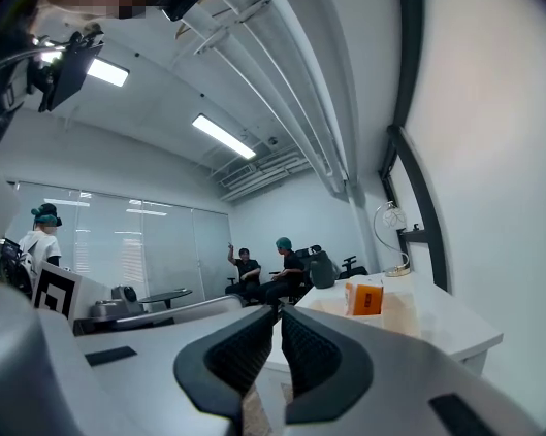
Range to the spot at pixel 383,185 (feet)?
approximately 5.7 ft

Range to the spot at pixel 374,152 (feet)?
approximately 4.4 ft

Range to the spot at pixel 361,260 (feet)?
approximately 8.8 ft

